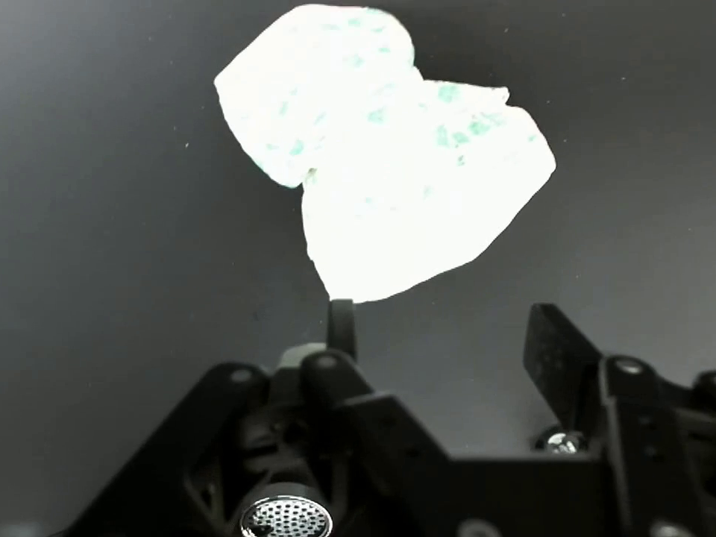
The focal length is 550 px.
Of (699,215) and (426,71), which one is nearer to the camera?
(426,71)

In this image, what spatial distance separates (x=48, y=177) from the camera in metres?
0.37

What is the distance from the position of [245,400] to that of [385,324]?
1.170 feet

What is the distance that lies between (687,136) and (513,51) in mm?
147

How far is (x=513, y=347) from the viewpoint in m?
0.49

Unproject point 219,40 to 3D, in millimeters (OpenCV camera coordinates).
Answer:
(-85, -139, 333)

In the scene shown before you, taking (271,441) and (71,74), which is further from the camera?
(71,74)

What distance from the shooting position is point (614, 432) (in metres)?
0.10

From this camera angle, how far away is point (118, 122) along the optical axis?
354 millimetres

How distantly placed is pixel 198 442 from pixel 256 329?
0.36 meters

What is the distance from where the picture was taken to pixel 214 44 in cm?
33.4

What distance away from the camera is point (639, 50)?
35.9cm

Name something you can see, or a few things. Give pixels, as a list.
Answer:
- towel (380, 156)

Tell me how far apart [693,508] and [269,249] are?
35.9 cm

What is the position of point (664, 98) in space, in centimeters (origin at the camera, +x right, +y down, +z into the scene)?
(20.8, -11.5, 37.7)

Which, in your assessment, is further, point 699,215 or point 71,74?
point 699,215

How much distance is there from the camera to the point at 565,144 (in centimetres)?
38.7

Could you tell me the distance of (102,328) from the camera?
0.44m
